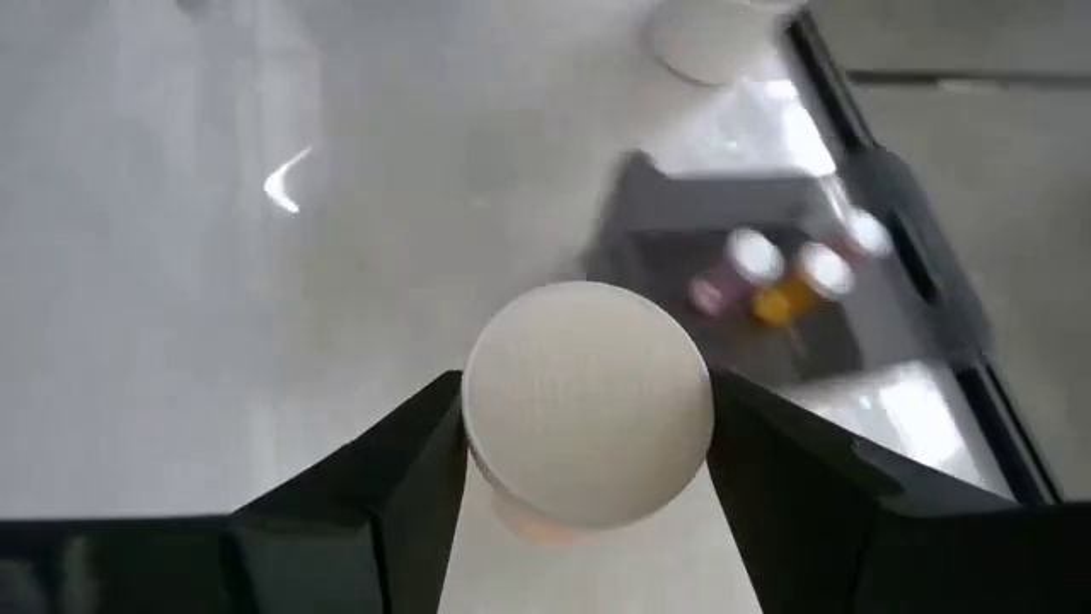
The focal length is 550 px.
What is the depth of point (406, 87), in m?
0.370
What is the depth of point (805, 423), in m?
0.079
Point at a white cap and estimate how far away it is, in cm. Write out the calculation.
Pixel: (756, 256)
Edges: (738, 272), (770, 240)
Apparent size = √((770 - 738)² + (272 - 240)²) = 45 px
Real size ≈ 2.5 cm
Depth = focal length × real size / apparent size = 550 × 2.5 / 45 = 30.6 cm
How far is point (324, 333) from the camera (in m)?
0.295
